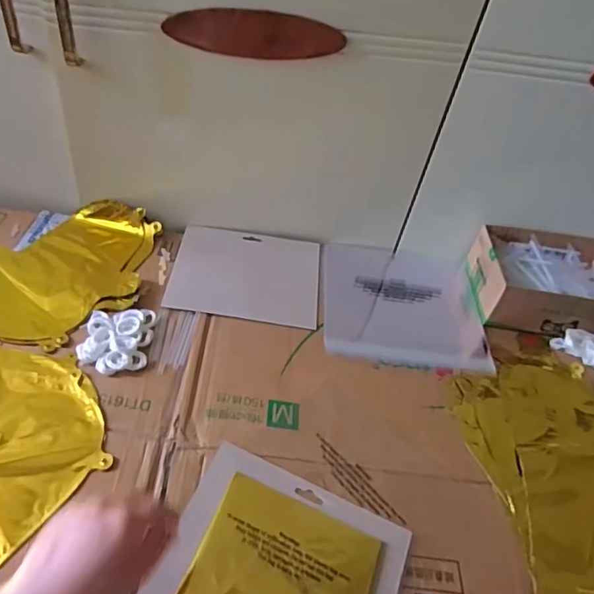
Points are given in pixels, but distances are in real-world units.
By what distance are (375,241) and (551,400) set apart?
0.986 ft

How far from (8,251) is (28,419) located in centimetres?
26.4

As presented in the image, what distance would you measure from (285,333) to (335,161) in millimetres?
255

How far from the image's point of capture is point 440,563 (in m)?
0.482

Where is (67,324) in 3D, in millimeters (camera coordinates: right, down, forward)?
(-269, 32, 583)

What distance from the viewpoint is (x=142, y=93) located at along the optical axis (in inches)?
25.12

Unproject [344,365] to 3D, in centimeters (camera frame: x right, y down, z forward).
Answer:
(5.0, 7.9, 61.4)

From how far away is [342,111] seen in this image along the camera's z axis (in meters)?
0.697

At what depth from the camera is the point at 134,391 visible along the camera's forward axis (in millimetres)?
546

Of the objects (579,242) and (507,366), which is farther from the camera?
(579,242)

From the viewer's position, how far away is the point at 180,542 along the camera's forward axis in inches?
17.68

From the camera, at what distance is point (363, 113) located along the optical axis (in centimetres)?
69.9

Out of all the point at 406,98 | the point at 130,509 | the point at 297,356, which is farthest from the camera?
the point at 406,98

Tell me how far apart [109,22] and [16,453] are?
18.31 inches

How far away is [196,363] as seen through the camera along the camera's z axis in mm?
580

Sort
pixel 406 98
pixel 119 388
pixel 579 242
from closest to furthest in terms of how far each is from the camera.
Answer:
pixel 119 388 → pixel 406 98 → pixel 579 242

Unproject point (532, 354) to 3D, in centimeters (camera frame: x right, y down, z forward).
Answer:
(28.4, 7.1, 67.6)

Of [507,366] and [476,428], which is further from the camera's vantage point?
[507,366]

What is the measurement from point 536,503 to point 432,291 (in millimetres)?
290

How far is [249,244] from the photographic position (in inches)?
28.97

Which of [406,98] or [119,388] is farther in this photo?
[406,98]

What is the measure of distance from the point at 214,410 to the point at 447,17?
55.8 centimetres

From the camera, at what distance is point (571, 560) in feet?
1.629
